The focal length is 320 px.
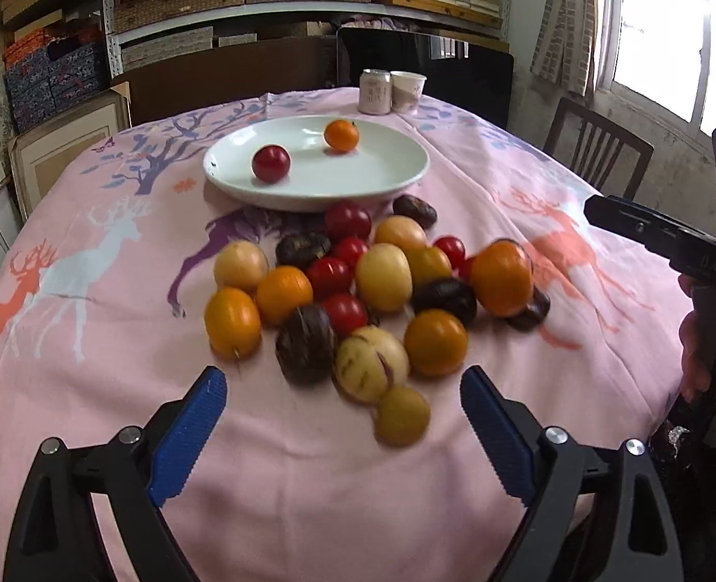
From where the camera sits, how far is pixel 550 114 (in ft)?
4.089

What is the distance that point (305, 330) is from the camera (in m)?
0.157

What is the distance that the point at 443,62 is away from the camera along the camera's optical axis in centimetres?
114.0

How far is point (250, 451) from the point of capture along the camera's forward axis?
14.0 cm

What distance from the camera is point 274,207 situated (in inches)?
10.33

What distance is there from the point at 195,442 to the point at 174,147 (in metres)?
0.511

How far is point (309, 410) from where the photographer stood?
0.531 ft

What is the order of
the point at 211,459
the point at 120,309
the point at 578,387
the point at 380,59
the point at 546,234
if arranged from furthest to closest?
the point at 380,59 > the point at 546,234 > the point at 120,309 > the point at 578,387 > the point at 211,459

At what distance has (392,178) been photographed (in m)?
0.342

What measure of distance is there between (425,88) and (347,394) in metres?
1.459

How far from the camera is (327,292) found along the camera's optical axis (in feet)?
0.669

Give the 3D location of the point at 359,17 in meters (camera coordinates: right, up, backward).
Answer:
(0.027, 1.233, -1.036)

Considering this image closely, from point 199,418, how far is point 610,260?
400mm

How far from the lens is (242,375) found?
0.174m

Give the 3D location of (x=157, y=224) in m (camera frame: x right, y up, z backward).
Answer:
(-0.205, 0.068, -0.273)

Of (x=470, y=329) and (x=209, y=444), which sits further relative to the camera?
(x=470, y=329)

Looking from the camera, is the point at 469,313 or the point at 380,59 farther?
the point at 380,59

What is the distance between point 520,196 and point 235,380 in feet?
1.254

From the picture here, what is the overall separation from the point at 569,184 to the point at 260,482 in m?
0.532

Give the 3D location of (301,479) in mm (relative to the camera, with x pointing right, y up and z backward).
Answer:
(-26, -91, -131)

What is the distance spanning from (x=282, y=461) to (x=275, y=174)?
0.269m

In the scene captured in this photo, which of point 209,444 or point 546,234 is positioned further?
point 546,234

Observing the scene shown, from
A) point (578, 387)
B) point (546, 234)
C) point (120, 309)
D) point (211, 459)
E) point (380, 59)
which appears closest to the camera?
point (211, 459)
